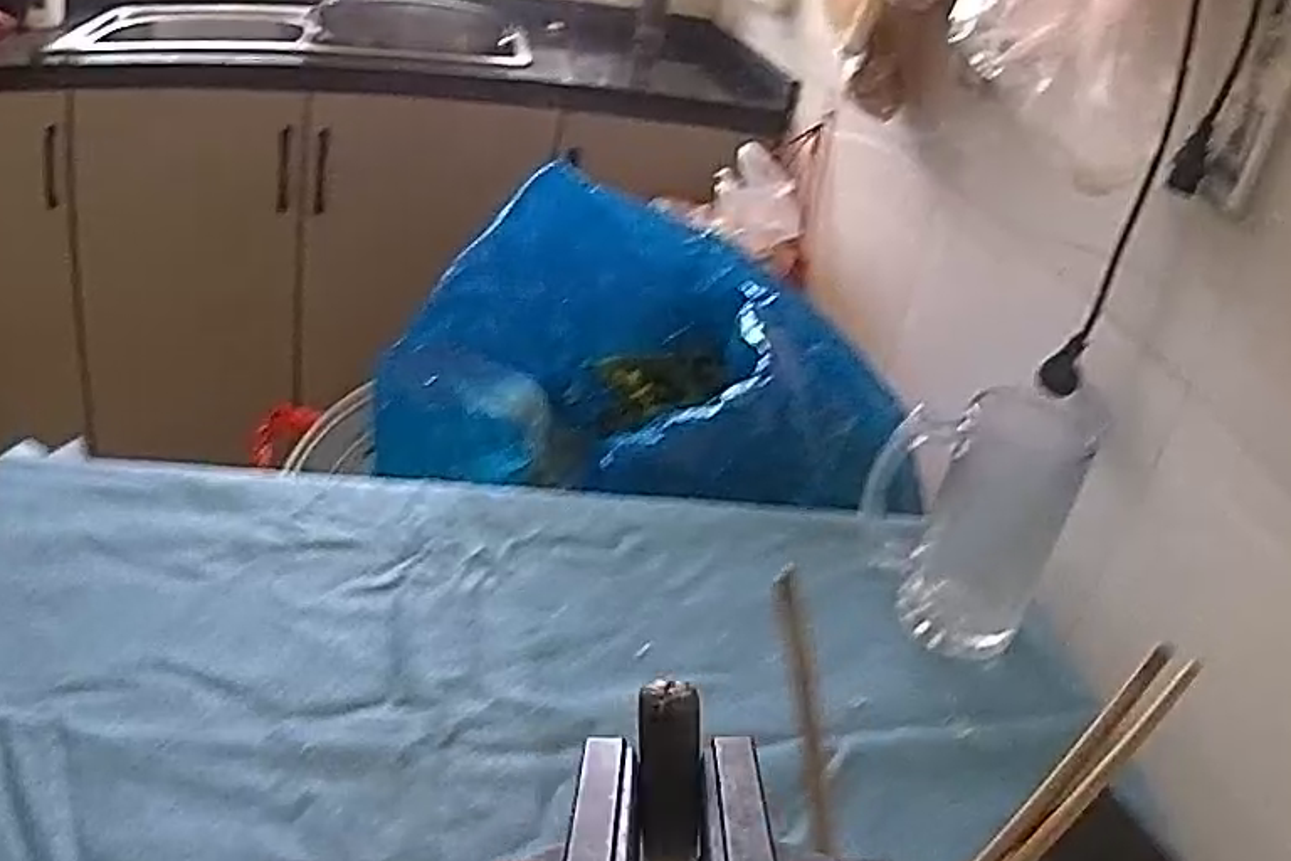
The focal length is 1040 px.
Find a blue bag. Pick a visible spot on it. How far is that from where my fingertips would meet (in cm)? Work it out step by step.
Where the fingertips would meet: at (667, 771), depth ~ 13.1 cm
Blue bag: at (580, 274), depth ~ 87.6 cm
Forward = object depth - fingertip depth = 87.6 - 13.1 = 74.5 cm
Right of the fingertips ~ -7.6 cm
Down from the fingertips ~ -23.1 cm
Total distance = sqrt(forward**2 + right**2 + down**2) = sqrt(74.5**2 + (-7.6)**2 + (-23.1)**2) = 78.4 cm
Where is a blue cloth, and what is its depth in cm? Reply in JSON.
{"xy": [197, 745], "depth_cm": 44.5}
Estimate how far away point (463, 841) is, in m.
0.440
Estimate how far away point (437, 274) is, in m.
1.521
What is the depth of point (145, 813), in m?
0.407
